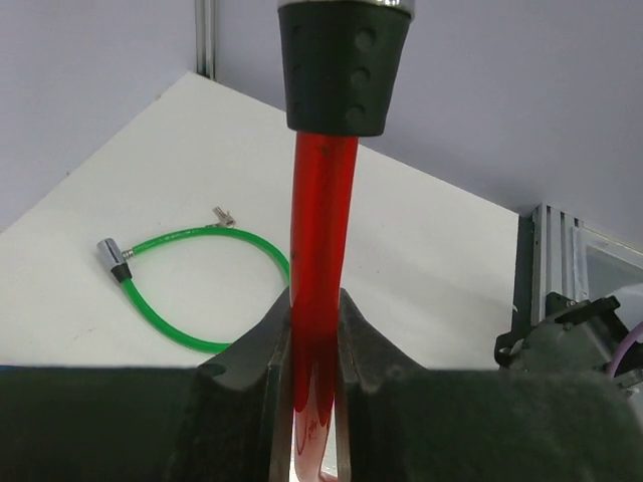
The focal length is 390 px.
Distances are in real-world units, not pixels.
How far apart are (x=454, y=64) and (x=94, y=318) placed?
2.132 feet

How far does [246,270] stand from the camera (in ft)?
1.805

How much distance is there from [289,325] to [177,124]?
665 millimetres

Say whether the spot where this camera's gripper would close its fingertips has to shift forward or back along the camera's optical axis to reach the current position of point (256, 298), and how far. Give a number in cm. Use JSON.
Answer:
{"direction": "forward", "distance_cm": 38.1}

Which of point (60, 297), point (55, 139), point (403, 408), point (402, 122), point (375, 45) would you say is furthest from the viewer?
point (402, 122)

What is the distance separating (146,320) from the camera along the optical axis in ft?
1.575

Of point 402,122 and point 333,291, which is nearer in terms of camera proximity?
point 333,291

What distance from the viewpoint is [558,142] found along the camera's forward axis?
678 mm

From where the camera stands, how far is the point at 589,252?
28.80 inches

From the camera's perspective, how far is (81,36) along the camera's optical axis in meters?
0.486

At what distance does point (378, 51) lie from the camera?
68 mm

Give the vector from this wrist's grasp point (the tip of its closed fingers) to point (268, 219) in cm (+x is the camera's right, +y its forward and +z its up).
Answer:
(-8.2, 46.0, 6.1)

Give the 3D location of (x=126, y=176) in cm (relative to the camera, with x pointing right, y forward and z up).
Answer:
(-30.2, 59.2, 10.7)

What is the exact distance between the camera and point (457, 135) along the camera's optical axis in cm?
72.9

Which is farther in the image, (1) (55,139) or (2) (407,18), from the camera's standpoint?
(1) (55,139)

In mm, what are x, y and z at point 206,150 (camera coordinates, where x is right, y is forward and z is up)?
(-199, 658, 163)

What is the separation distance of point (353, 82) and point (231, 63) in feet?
2.654

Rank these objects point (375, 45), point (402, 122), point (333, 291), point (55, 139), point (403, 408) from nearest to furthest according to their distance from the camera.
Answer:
point (403, 408) → point (375, 45) → point (333, 291) → point (55, 139) → point (402, 122)

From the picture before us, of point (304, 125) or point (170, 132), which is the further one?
point (170, 132)

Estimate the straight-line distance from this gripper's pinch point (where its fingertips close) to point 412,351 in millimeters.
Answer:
429

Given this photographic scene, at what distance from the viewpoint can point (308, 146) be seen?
0.259 feet

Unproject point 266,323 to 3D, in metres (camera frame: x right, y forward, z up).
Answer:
(-0.015, 0.104, -0.021)

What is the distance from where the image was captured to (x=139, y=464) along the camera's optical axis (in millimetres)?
29

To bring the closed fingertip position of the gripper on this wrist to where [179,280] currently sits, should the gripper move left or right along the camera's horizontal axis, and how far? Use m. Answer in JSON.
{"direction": "left", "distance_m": 0.189}

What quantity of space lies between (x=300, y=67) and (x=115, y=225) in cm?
55.2

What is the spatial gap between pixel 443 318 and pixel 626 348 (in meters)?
0.259

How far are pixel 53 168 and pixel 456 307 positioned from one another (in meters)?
0.616
